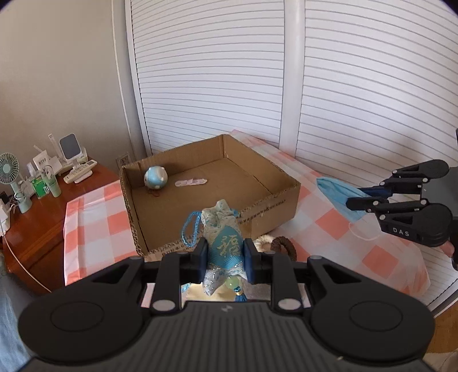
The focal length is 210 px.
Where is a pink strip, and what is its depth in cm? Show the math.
Location: (191, 182)
Edge pixels: (174, 183), (207, 180)
Size in the image = √((207 - 174)² + (183 - 180)²) = 33 px
Real size ≈ 7.0 cm
Distance = focal length × real size / size in the image = 210 × 7.0 / 33 = 44.5 cm
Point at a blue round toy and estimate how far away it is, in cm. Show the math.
Location: (155, 178)
Edge pixels: (153, 166), (158, 189)
Size in the image = √((158 - 153)² + (189 - 166)²) = 24 px
Real size ≈ 4.7 cm
Distance = focal length × real size / size in the image = 210 × 4.7 / 24 = 41.1 cm
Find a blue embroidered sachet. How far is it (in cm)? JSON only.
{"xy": [225, 240], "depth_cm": 12.9}
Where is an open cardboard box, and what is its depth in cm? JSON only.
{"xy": [275, 197], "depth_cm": 29.0}
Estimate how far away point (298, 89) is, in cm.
45.1
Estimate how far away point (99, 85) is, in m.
0.737
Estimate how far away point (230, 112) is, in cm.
65.7
